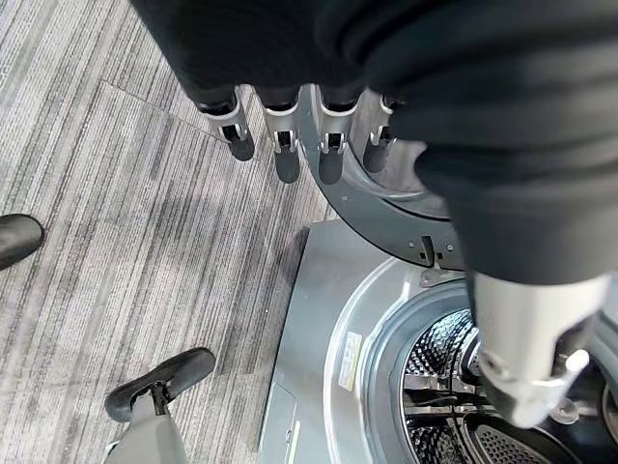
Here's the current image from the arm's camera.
Along the camera's depth axis, how much farther is pixel (296, 290) than pixel (445, 159)? Around 55.0 centimetres.
I need to know which of pixel (489, 376) and pixel (378, 375) is farther from the camera. Pixel (378, 375).
How far from pixel (321, 316) is pixel (143, 230)? Around 33.9 centimetres.
